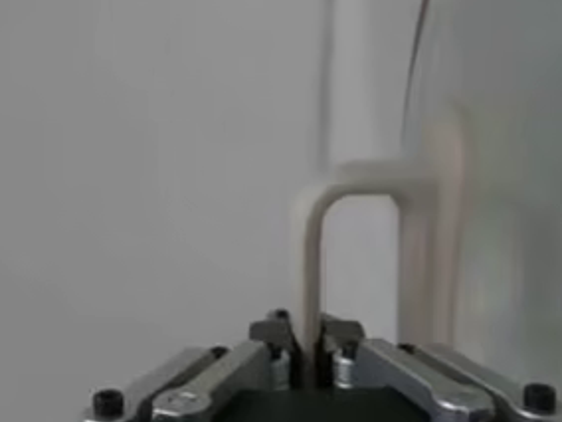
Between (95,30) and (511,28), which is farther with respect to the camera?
(95,30)

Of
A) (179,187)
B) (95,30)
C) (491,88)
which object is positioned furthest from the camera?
(179,187)

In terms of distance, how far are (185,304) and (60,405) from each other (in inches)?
6.25

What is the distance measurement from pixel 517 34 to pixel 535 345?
0.382 ft

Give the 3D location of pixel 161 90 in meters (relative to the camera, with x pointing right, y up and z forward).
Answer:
(-0.101, 0.102, 0.542)

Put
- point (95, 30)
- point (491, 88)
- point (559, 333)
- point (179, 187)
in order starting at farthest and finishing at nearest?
point (179, 187) → point (95, 30) → point (491, 88) → point (559, 333)

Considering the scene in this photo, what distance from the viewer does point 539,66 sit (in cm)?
23.3

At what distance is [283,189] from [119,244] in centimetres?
15.5

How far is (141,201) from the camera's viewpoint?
0.571 m

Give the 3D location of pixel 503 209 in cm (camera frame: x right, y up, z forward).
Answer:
(8.9, 0.1, 26.3)

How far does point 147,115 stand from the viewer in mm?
547

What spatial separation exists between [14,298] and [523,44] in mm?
497

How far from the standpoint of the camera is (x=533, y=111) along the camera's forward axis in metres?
0.239

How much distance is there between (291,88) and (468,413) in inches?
16.91

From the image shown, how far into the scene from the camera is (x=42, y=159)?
54.8 centimetres

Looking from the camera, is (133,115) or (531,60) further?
(133,115)

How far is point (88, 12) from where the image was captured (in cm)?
51.4

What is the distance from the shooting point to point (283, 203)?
588mm

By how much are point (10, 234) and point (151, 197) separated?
127mm

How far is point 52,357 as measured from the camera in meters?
0.610

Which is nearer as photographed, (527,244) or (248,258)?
(527,244)

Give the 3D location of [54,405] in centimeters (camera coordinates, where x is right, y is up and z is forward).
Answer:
(-21.7, -18.5, 62.7)

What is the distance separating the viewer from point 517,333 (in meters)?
0.258
